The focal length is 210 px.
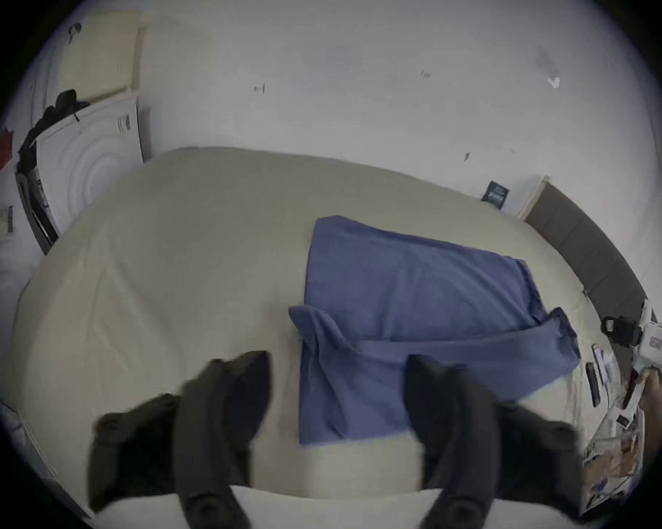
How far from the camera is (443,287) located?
328 mm

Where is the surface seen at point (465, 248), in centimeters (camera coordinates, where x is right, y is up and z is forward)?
(31.0, 3.9, 41.4)

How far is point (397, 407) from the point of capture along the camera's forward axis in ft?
0.616

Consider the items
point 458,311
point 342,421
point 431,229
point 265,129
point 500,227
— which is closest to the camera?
point 342,421

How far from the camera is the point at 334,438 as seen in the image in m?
0.161

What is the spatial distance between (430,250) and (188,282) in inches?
17.17

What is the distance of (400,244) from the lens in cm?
38.5

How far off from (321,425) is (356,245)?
28.1 centimetres

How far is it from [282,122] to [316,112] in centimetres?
15.1

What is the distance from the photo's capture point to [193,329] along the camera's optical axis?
0.219 m

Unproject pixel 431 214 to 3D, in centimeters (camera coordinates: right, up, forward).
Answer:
(29.8, 15.1, 56.2)

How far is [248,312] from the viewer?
0.252m

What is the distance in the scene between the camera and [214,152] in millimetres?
702

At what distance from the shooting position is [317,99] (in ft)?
2.188

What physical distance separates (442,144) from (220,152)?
97.0cm

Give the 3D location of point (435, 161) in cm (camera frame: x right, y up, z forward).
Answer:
(48.8, 49.4, 82.5)

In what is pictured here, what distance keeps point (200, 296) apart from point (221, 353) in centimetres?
9.1

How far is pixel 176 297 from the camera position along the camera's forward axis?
242 mm

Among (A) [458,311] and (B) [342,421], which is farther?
(A) [458,311]

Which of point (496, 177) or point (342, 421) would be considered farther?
point (496, 177)

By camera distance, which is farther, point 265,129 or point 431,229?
point 265,129

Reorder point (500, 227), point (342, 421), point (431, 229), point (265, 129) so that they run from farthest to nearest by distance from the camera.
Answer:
point (265, 129) > point (500, 227) > point (431, 229) > point (342, 421)

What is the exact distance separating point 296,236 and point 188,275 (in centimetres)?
19.8
